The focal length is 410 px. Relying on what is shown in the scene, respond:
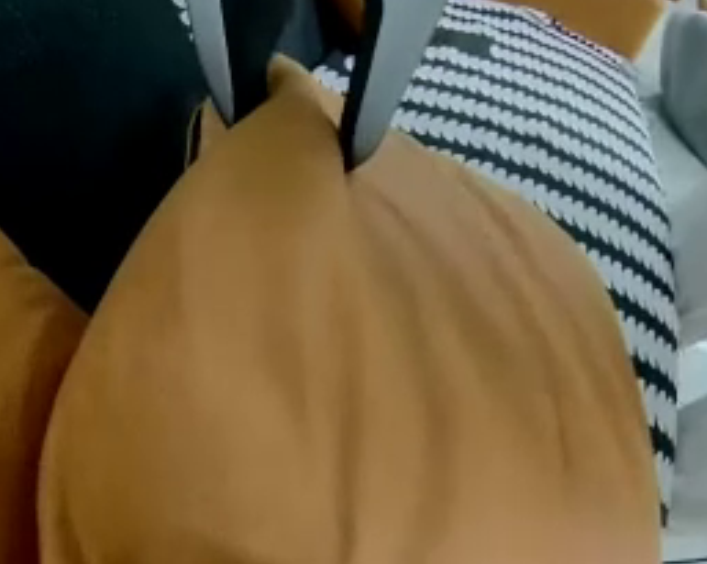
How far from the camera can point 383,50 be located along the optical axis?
18.5 centimetres

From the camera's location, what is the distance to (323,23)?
59.4cm

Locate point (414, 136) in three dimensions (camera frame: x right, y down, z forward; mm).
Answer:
(71, -163, 494)

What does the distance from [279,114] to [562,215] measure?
0.368 metres

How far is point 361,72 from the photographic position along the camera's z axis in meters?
0.196

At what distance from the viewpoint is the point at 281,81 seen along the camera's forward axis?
0.744ft

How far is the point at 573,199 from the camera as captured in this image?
0.485 m

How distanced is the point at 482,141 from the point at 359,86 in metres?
0.350

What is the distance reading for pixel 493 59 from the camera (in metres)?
0.637

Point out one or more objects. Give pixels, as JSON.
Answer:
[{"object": "orange cushion", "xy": [350, 383]}]

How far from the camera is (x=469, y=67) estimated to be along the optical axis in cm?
60.9

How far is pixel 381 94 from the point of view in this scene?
7.81 inches

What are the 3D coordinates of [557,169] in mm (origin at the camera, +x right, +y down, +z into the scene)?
(238, -136, 509)

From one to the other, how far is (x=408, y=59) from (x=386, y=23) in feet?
0.059
